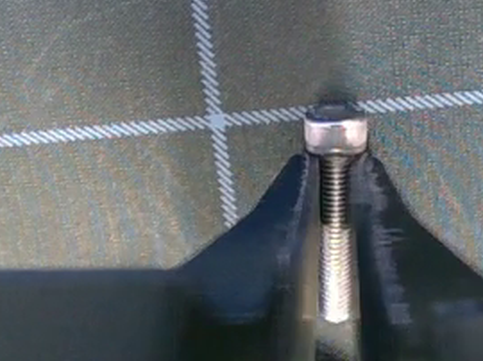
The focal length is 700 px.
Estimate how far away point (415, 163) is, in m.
0.152
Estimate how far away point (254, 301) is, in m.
0.073
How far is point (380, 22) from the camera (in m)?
0.145
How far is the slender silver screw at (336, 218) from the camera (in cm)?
15.1
